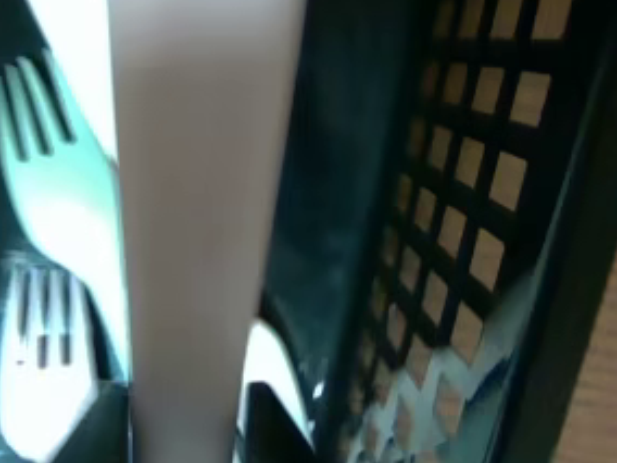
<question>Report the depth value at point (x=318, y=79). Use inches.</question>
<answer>about 6.8 inches</answer>
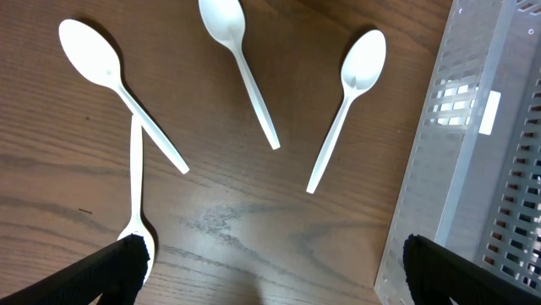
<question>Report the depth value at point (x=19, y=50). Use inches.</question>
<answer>about 9.9 inches</answer>
